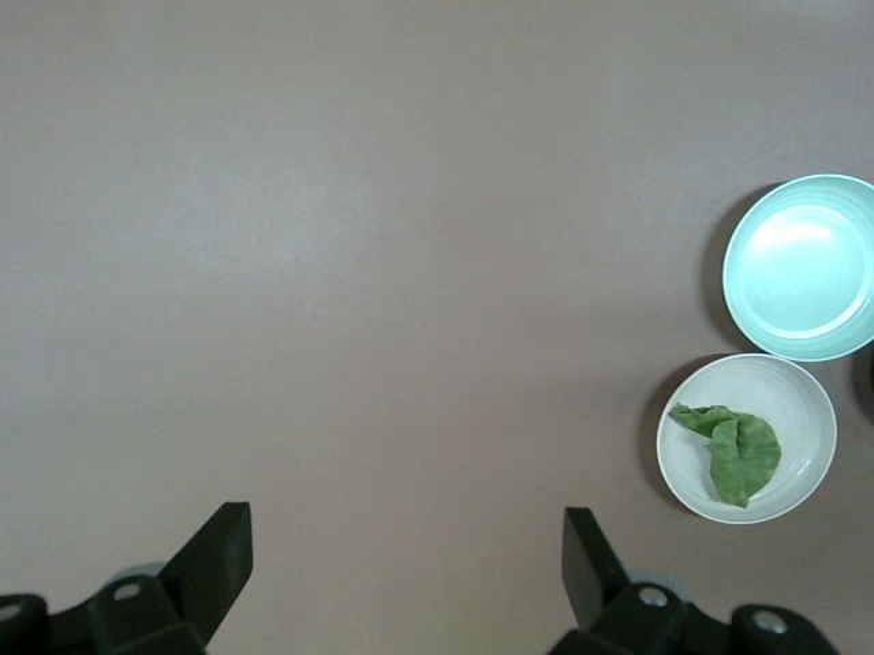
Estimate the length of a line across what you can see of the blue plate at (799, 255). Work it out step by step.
Physical size ≈ 19.2 cm
Edge pixels: (798, 179), (798, 359)
Apparent size = 359 − 179 = 180 px
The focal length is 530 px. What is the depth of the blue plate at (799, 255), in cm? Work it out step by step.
Distance from the camera = focal length × physical size ÷ apparent size = 530 × 19.2 ÷ 180 = 56.5 cm
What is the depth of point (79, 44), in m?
0.564
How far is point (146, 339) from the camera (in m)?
0.606
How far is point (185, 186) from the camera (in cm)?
58.2
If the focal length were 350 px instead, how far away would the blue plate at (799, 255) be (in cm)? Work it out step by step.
Distance from the camera = focal length × physical size ÷ apparent size = 350 × 19.2 ÷ 180 = 37.3 cm
